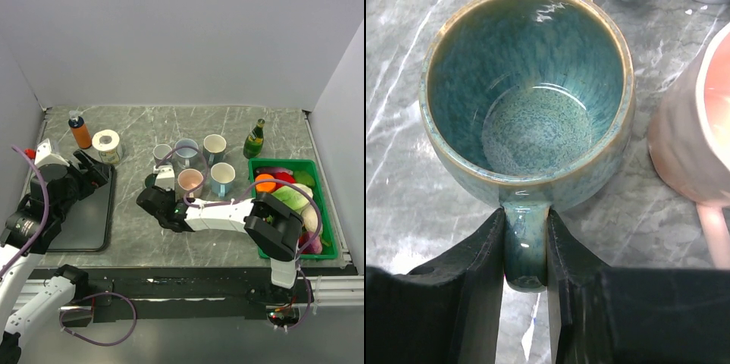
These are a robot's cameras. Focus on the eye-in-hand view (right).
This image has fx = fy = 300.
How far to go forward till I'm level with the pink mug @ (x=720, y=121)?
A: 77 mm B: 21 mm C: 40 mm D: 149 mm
A
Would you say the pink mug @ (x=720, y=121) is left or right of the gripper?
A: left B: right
B
